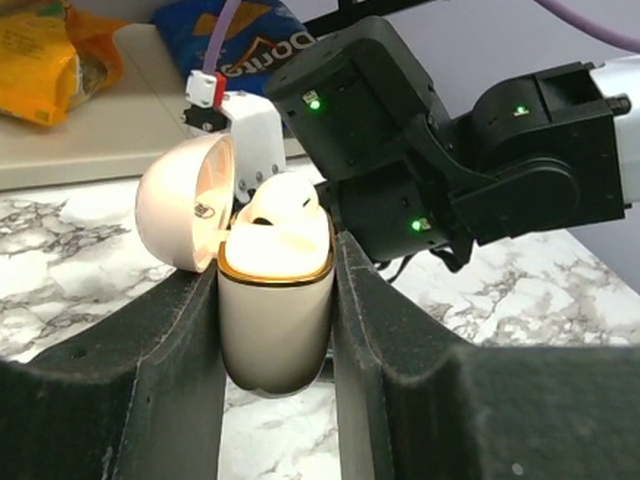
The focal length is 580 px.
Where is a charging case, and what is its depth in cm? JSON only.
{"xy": [275, 251], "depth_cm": 11.0}
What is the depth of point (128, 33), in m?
0.68
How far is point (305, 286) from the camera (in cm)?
10.0
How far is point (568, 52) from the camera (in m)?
0.78
